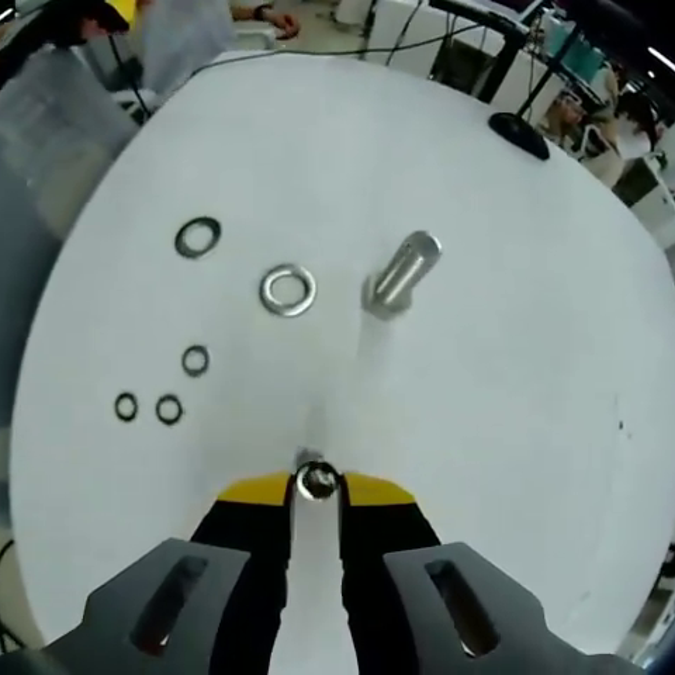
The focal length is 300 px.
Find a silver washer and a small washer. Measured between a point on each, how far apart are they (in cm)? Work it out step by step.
Silver washer: pixel (288, 270), depth ≈ 18.6 cm
Small washer: pixel (204, 221), depth ≈ 19.3 cm
Difference across the image ≈ 7.4 cm
Depth difference = 19.3 − 18.6 = 0.7 cm
Distance = √(difference across the image² + depth difference²) = √(7.4² + 0.7²) = 7.4 cm
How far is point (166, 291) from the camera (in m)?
0.18
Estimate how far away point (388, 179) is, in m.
0.21
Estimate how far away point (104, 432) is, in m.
0.15
